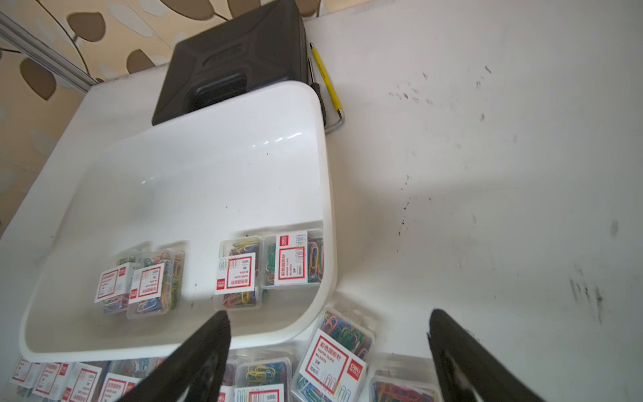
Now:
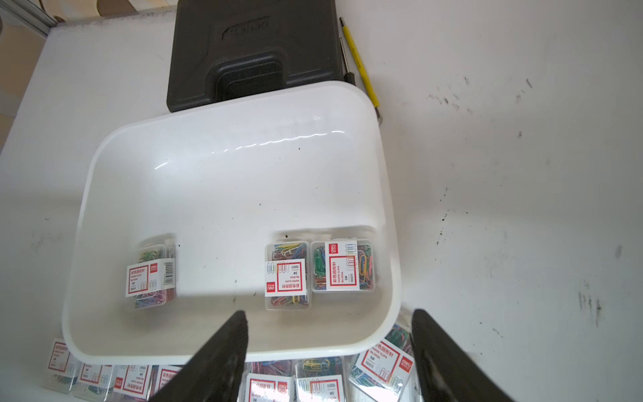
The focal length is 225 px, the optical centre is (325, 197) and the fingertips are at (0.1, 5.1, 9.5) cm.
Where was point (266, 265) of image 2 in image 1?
[218, 261]
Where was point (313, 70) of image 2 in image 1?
[272, 77]
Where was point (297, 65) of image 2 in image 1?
[258, 75]
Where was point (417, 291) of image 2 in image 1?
[377, 287]
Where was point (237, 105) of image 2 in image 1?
[205, 113]
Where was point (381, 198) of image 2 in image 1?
[325, 184]
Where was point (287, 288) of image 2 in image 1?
[236, 284]
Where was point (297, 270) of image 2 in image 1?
[247, 264]
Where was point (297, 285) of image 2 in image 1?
[246, 281]
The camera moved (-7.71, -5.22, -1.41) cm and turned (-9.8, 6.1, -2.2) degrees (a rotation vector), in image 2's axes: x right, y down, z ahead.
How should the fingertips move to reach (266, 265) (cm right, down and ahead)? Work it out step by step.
Same point in image 1: (218, 261)
Lens distortion: small
With the camera's turn undone = (218, 261) rotated by (9.8, -6.1, 2.2) degrees = (189, 219)
Parallax in x = 189 − 266 = -77 px
Pixels from centre = 189 − 325 = -136 px
Depth = (focal length × move right − pixels from centre × move ahead) ÷ parallax = (225 × (-7.71) − (-136) × (-1.41)) ÷ (-77) = (-1734.75 − 191.76) ÷ (-77) = -1926.51 ÷ (-77) = 25.0 cm
Right of the camera ≈ -6.6 cm
Down from the camera ≈ 7.0 cm
Offset = (right, down, depth) − fingertips = (-6.6, 7.0, 25.0) − (0.1, 5.1, 9.5) = (-6.7, 1.9, 15.5) cm
Would the fingertips close on that exact spot? no
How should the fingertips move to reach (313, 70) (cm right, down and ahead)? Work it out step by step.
Same point in image 1: (272, 77)
Lens distortion: small
With the camera's turn undone = (272, 77) rotated by (9.8, -6.1, 2.2) degrees = (244, 14)
Parallax in x = 244 − 313 = -69 px
Pixels from centre = 244 − 325 = -81 px
Depth = (focal length × move right − pixels from centre × move ahead) ÷ parallax = (225 × (-7.71) − (-81) × (-1.41)) ÷ (-69) = (-1734.75 − 114.21) ÷ (-69) = -1848.96 ÷ (-69) = 26.8 cm
Right of the camera ≈ -1.4 cm
Down from the camera ≈ -14.2 cm
Offset = (right, down, depth) − fingertips = (-1.4, -14.2, 26.8) − (0.1, 5.1, 9.5) = (-1.5, -19.3, 17.3) cm
Would the fingertips close on that exact spot? no
